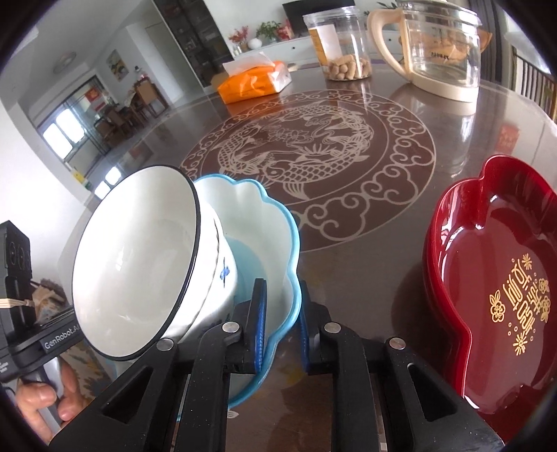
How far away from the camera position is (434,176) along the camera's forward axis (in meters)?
0.155

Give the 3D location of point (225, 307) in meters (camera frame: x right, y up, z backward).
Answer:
(-0.024, -0.037, -0.096)

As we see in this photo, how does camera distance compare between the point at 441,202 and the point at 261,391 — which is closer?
the point at 441,202

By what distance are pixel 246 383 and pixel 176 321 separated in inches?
1.52

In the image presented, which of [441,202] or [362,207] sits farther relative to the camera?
[362,207]

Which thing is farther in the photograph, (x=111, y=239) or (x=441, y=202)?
(x=111, y=239)

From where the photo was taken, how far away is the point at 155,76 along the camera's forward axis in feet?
9.538

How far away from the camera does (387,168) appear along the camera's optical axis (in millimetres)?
177

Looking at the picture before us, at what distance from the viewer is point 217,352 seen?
6.3cm

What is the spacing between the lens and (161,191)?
0.115m

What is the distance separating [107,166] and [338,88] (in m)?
4.190

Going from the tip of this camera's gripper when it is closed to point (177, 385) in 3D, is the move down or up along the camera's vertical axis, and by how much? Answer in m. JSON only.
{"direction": "down", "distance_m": 0.020}

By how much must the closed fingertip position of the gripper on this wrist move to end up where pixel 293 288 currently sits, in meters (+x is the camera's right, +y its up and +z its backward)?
(0.007, 0.011, 0.037)

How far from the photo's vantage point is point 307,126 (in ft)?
0.851

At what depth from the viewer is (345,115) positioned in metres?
0.251

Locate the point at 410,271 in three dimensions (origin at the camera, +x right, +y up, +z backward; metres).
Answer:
(0.092, -0.028, -0.123)

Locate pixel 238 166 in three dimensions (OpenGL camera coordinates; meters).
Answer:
(-0.045, 0.078, -0.255)

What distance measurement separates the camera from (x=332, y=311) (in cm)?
12.9

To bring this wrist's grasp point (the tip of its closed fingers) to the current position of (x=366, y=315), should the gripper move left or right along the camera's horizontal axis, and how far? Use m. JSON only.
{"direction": "right", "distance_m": 0.056}

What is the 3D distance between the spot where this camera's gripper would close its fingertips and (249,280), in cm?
2.5

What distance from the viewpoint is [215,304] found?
87 millimetres

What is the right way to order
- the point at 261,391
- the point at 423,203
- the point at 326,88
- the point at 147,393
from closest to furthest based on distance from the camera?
the point at 147,393
the point at 261,391
the point at 423,203
the point at 326,88

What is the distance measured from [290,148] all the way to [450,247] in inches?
7.91

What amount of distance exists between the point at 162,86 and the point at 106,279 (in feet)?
15.424

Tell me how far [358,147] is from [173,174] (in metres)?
0.185

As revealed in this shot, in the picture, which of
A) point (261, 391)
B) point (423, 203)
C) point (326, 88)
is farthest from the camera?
point (326, 88)

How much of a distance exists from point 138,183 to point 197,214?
0.070 meters
